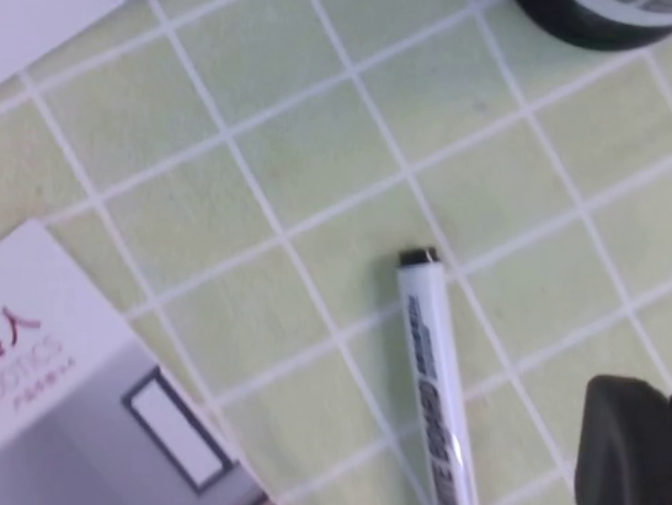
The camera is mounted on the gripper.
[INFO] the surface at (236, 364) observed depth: 27.5 centimetres
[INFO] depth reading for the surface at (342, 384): 27.8 centimetres
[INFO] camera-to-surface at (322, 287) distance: 27.8 centimetres
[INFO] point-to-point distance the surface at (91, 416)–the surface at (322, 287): 8.6 centimetres
